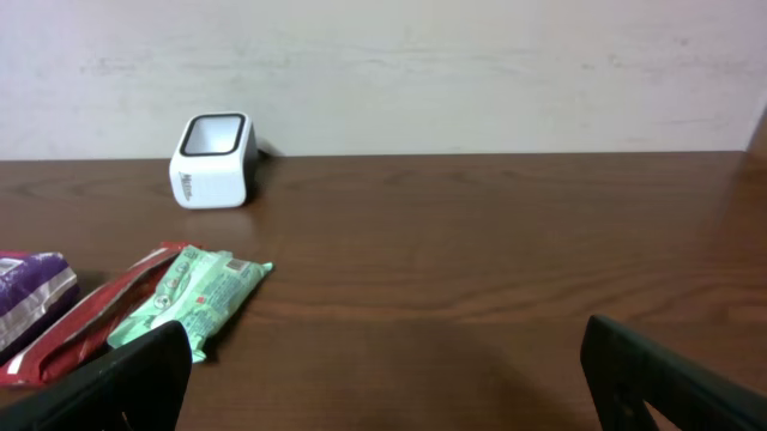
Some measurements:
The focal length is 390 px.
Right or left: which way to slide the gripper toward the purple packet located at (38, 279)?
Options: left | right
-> left
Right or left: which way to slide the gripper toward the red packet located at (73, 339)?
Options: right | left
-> left
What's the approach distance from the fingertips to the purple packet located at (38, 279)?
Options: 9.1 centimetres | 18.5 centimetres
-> 18.5 centimetres
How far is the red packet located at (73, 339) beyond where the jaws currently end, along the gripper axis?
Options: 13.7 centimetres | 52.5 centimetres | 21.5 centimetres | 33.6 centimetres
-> 13.7 centimetres
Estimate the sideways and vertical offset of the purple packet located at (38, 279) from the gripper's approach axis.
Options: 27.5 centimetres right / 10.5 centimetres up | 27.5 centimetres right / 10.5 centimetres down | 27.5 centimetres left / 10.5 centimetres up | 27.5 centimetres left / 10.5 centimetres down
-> 27.5 centimetres left / 10.5 centimetres down
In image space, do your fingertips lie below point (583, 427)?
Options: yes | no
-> no
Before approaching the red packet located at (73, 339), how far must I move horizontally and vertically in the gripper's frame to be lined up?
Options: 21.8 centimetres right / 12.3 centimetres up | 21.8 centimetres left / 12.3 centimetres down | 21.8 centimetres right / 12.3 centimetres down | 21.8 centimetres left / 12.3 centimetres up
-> 21.8 centimetres left / 12.3 centimetres down
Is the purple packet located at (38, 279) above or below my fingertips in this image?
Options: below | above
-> above
